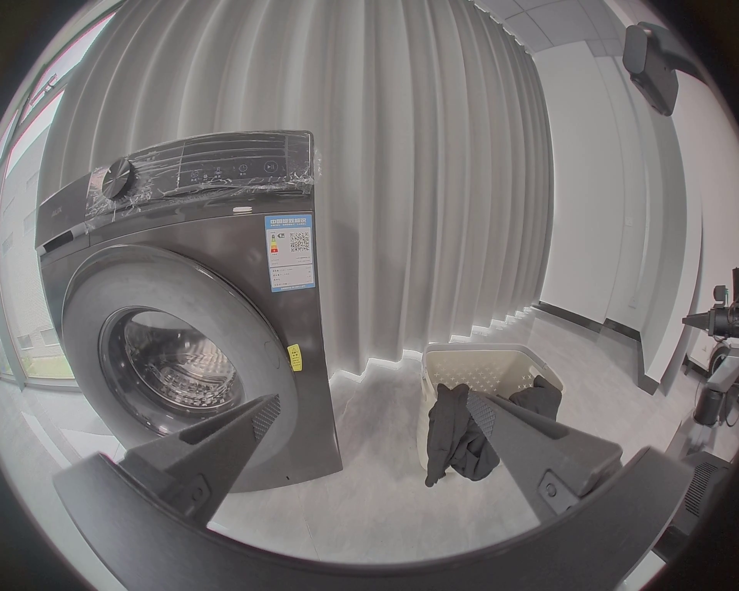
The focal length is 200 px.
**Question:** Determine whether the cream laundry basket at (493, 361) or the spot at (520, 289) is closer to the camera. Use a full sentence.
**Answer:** From the camera's viewpoint, the closer of the cream laundry basket at (493, 361) and the spot at (520, 289) is the cream laundry basket at (493, 361).

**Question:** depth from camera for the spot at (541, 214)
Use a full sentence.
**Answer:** The estimated depth of the spot at (541, 214) from the camera is 1.329 m.

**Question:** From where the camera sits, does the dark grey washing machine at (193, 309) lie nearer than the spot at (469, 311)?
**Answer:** yes

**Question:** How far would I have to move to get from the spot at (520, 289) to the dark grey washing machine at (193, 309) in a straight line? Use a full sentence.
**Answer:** From the spot at (520, 289) to the dark grey washing machine at (193, 309) it is 1.939 m.

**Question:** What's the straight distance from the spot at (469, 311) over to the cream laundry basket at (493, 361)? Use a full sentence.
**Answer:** The direct distance between the spot at (469, 311) and the cream laundry basket at (493, 361) works out to 0.668 m.

